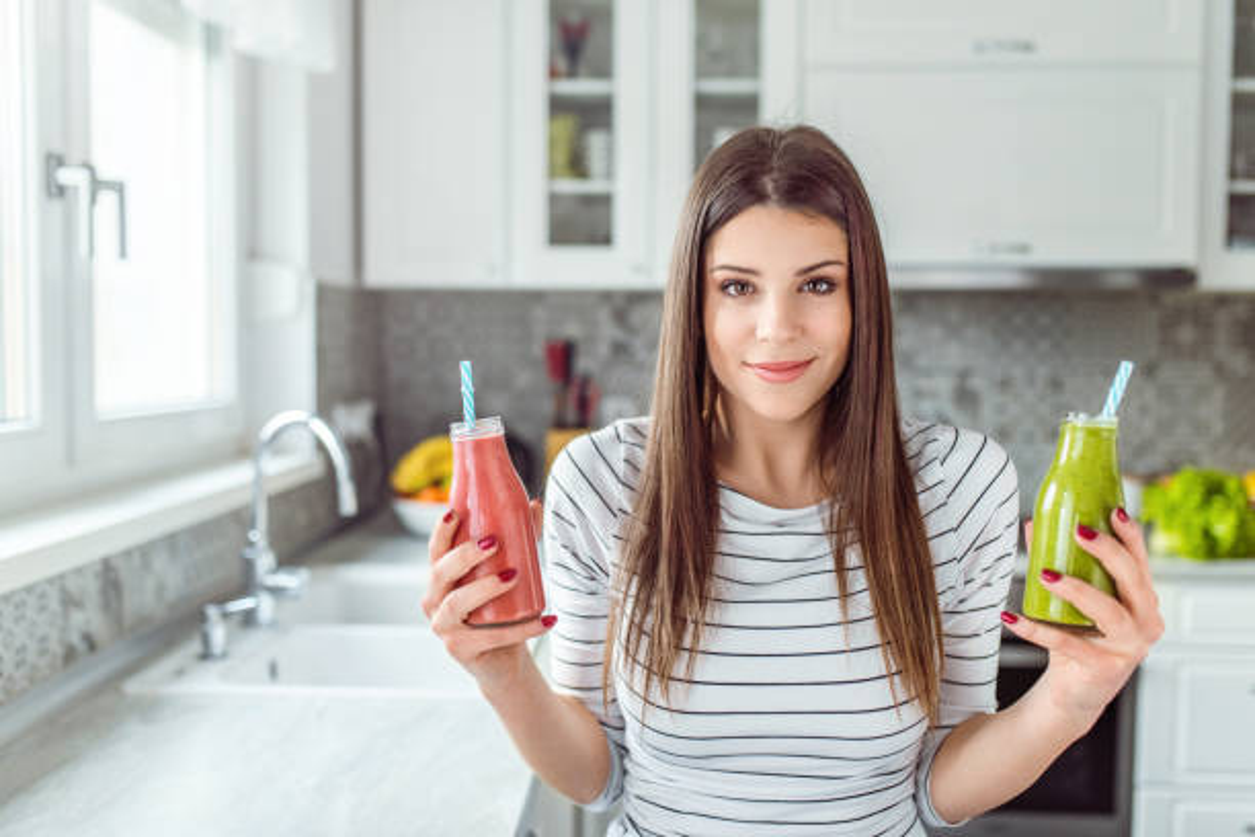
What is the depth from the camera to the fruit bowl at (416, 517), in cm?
232.0
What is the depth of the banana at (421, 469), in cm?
237.5
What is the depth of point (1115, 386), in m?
0.816
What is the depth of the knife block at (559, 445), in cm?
254.0
